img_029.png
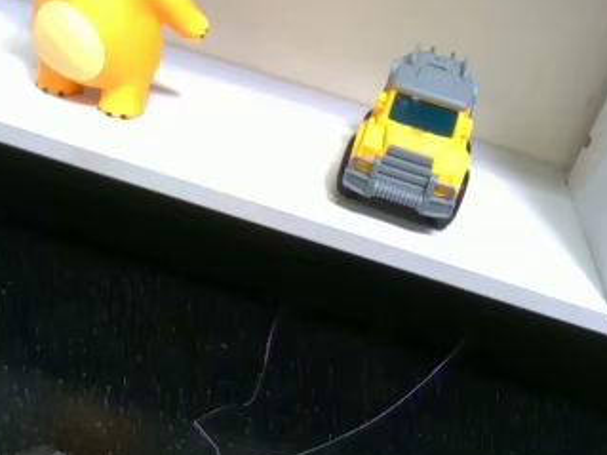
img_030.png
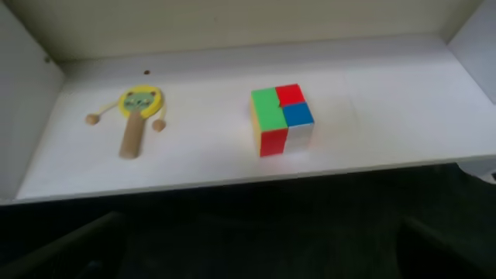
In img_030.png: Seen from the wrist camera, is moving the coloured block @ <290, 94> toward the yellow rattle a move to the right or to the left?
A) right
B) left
B)
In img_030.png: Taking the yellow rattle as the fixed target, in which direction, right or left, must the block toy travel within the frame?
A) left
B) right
A)
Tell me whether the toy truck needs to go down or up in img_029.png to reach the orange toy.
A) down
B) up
B)
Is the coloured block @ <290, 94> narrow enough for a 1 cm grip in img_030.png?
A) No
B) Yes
A)
